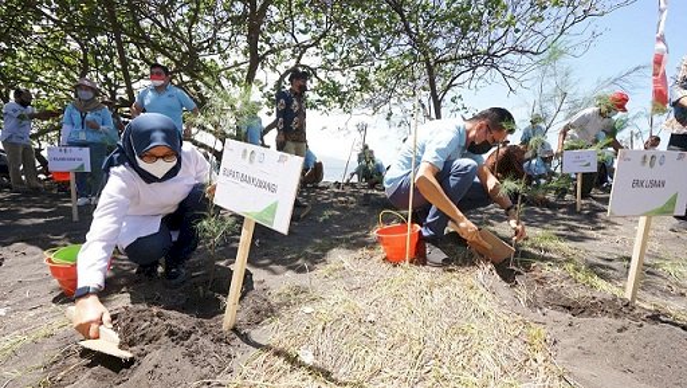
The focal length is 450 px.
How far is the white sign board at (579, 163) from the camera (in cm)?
530.5
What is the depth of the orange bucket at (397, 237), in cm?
291.6
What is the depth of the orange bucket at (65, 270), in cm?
250.2
